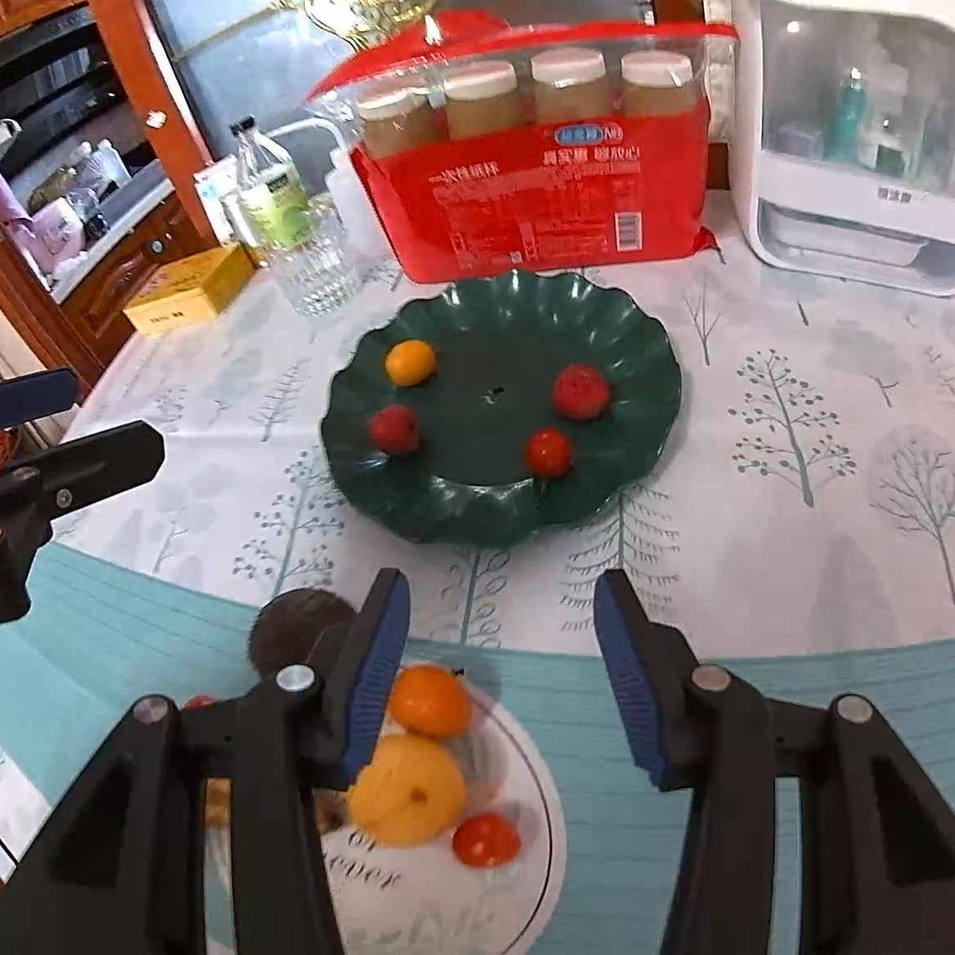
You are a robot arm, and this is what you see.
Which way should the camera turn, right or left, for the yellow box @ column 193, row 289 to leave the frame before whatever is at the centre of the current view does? Right.
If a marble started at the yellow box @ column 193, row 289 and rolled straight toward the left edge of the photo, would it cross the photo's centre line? No.
